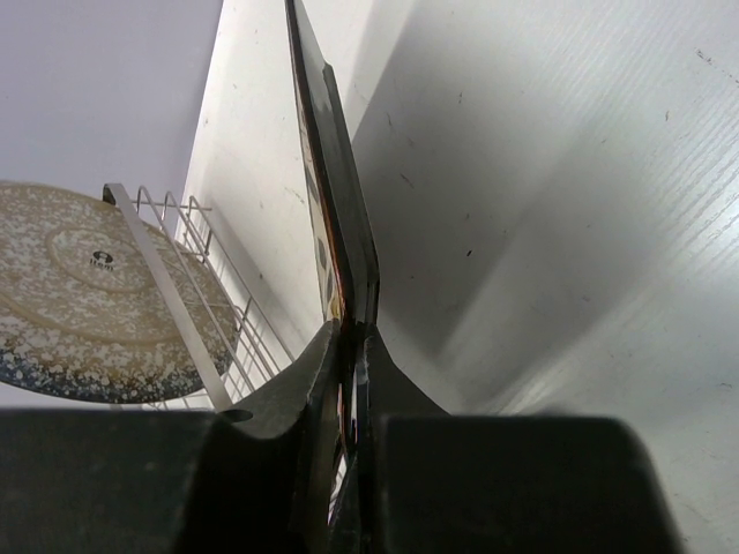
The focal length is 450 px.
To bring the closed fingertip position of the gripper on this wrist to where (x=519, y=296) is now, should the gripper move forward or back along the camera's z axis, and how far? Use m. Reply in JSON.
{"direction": "forward", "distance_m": 0.105}

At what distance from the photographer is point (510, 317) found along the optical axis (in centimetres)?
26.0

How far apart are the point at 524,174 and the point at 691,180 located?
0.08m

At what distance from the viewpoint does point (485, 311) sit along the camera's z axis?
0.895 ft

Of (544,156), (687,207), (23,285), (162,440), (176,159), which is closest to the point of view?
(162,440)

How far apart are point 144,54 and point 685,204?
0.51 metres

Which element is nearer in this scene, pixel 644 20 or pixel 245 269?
pixel 644 20

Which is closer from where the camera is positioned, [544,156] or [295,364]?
[295,364]

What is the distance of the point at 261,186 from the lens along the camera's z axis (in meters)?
0.46

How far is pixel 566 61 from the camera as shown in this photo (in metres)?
0.22

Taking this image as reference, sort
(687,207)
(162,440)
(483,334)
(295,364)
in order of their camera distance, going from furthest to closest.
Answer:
(483,334) → (687,207) → (295,364) → (162,440)

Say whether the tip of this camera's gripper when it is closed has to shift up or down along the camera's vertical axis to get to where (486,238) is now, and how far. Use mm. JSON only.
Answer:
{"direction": "up", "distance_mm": 43}

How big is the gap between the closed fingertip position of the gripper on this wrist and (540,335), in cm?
14.1

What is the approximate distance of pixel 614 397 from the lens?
0.728ft

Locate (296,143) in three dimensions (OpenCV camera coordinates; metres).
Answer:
(-0.065, -0.124, 0.401)

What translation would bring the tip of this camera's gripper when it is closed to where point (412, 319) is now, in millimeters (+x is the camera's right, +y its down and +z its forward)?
(37, 8, 169)

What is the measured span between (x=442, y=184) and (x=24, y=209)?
0.35 m

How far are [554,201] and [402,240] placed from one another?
0.369 ft

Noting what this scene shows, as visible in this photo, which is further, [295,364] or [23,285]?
[23,285]

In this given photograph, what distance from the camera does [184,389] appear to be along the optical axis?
0.35 m

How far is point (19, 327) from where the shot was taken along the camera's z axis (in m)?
0.29

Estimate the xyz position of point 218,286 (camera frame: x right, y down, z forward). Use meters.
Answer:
(-0.160, 0.003, 0.478)

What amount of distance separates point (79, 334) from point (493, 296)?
0.28 meters

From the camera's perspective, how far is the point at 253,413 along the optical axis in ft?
0.24

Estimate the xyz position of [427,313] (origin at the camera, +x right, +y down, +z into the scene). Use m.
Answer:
(0.039, 0.020, 0.308)

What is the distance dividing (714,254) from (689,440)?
0.274ft

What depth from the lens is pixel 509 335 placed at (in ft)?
0.86
